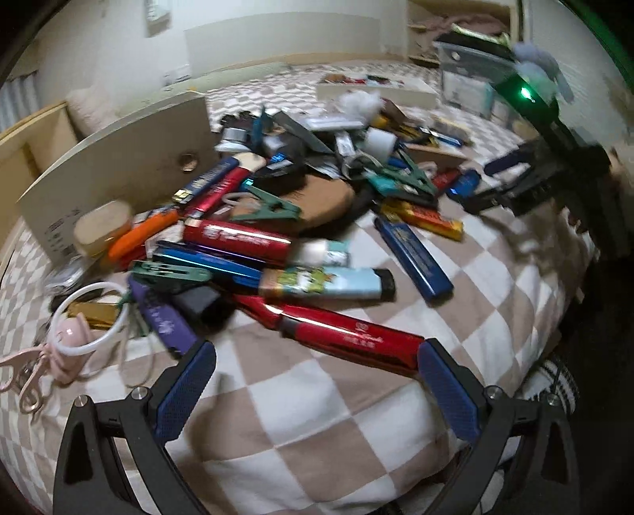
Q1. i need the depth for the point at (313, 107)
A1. 18.3in

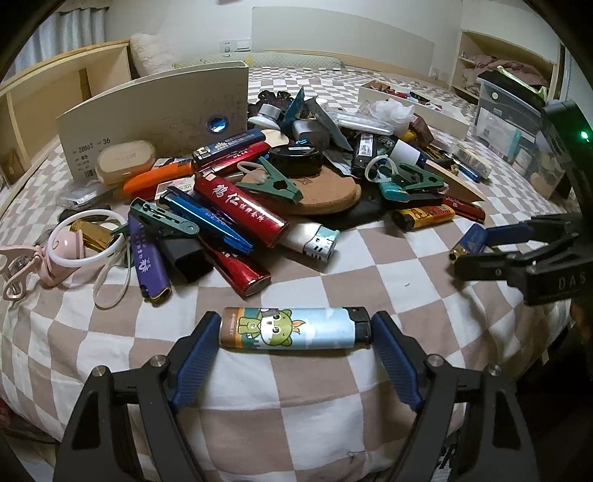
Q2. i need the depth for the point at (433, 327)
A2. 4.7in

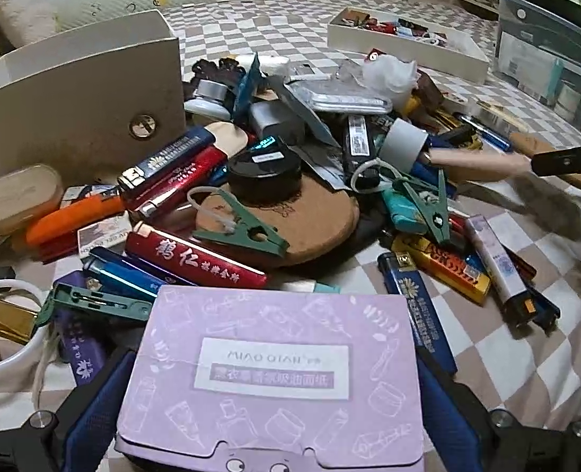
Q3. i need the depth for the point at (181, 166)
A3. 8.6in

